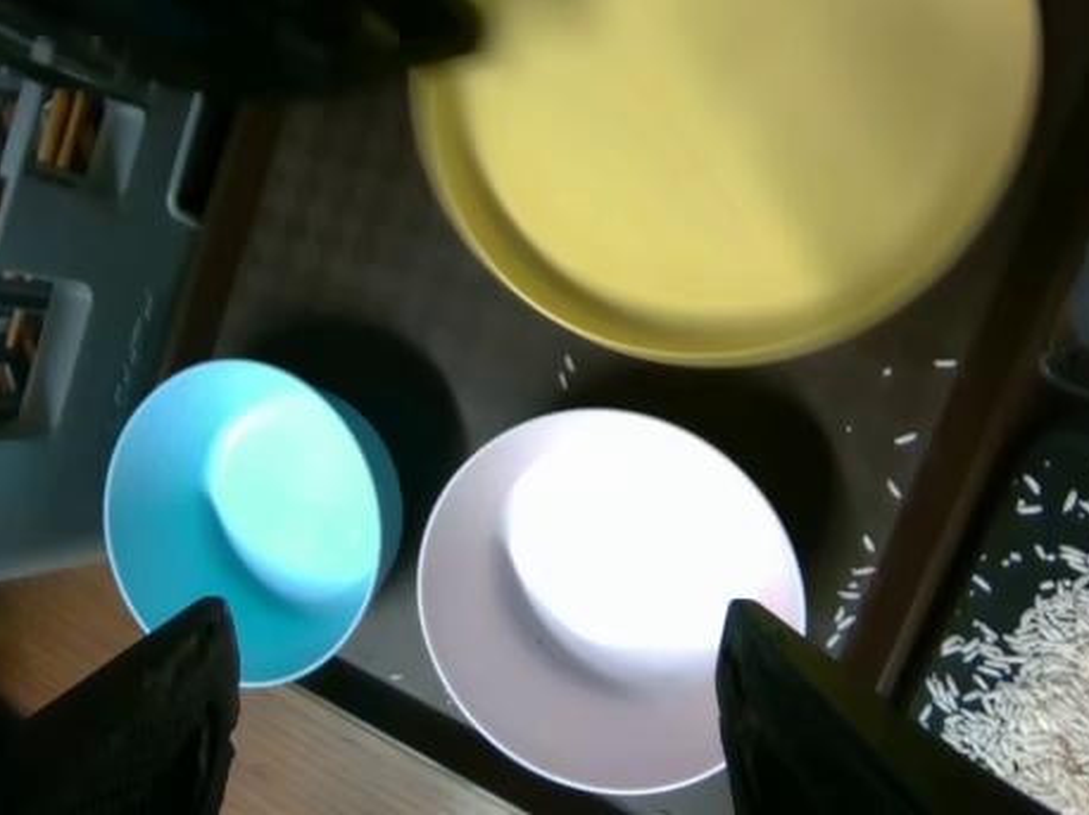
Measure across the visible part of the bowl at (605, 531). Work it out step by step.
Actual span ≈ 12.1 cm
Edge pixels: (509, 755), (696, 437)
Apparent span = √((696 - 509)² + (755 - 437)²) = 369 px
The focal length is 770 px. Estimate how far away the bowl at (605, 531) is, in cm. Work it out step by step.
Depth = focal length × actual span / apparent span = 770 × 12.1 / 369 = 25.2 cm
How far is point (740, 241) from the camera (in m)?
0.257
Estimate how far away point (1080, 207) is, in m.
0.234
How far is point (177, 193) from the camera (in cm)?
31.0
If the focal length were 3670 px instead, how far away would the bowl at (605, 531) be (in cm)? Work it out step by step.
Depth = focal length × actual span / apparent span = 3670 × 12.1 / 369 = 120.3 cm
